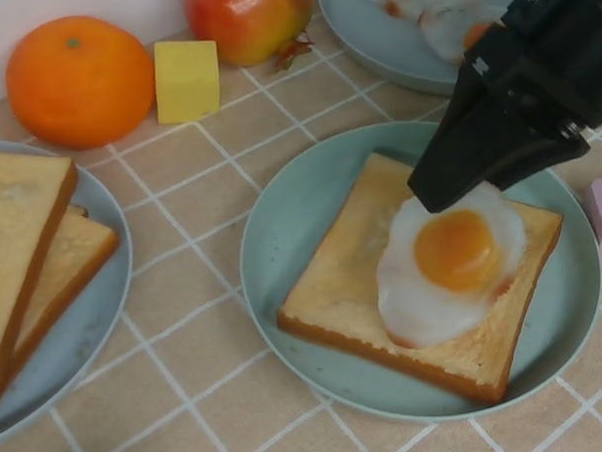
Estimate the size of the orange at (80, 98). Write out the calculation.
True size ~ 7.6 cm
Edges: (80, 16), (80, 149)
Size in pixels = 149 - 16 = 133 px
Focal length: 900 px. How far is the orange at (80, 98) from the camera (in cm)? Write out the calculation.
Depth = focal length * true size / size in pixels = 900 * 7.6 / 133 = 51.4 cm
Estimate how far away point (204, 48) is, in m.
0.543
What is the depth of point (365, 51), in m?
0.604
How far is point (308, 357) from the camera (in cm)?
43.8
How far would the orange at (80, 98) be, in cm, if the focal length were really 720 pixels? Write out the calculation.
Depth = focal length * true size / size in pixels = 720 * 7.6 / 133 = 41.1 cm
